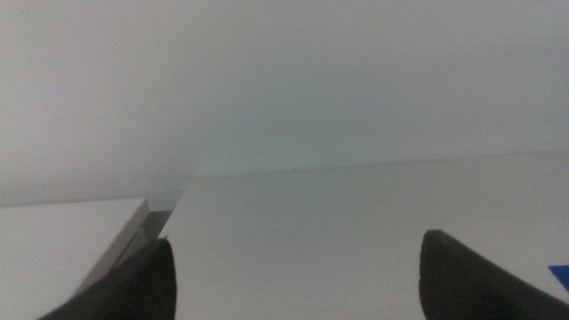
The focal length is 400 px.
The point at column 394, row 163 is 0 centimeters above the tabletop.
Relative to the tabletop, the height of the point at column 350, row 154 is 2 centimeters.
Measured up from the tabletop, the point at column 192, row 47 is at 21 centimeters.
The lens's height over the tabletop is 27 centimeters.
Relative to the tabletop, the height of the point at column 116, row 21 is 26 centimeters.
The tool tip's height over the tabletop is 20 centimeters.
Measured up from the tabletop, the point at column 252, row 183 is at 0 centimeters.
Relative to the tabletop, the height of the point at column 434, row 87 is 12 centimeters.
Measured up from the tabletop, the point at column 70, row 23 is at 26 centimeters.
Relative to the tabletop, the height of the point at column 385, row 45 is 19 centimeters.
